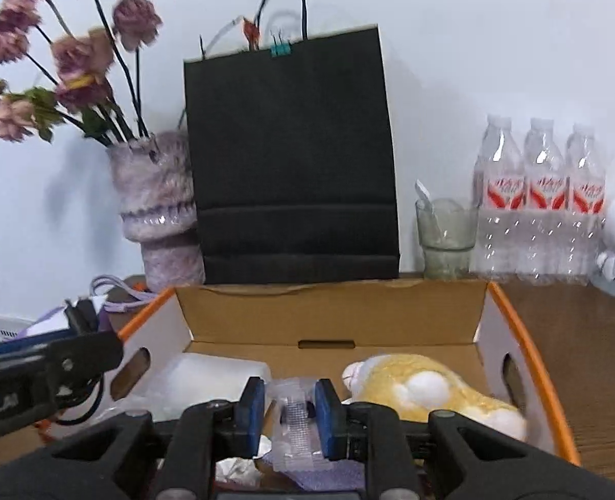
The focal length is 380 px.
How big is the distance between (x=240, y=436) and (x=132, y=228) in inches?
19.27

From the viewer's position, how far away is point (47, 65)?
58.4 cm

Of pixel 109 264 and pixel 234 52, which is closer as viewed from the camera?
pixel 234 52

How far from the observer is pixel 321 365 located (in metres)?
0.35

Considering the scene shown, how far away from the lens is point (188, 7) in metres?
0.50

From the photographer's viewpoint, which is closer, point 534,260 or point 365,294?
point 365,294

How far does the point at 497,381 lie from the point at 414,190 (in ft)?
1.03

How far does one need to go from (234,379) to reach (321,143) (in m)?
0.28

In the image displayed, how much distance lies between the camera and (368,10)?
1.470ft

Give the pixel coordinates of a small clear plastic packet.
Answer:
(293,423)

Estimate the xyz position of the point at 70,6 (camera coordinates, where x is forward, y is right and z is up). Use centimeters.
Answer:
(52.7, -45.0, 50.3)

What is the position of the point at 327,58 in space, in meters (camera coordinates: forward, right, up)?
(0.391, 0.024, 0.217)

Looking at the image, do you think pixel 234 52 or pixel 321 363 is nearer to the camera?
pixel 321 363

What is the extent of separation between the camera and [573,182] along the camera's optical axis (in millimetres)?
409

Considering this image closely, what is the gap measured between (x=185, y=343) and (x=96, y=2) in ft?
1.99

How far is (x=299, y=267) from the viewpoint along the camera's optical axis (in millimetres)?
475

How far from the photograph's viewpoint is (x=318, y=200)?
44.4 cm

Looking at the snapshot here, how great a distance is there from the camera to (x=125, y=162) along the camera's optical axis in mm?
472
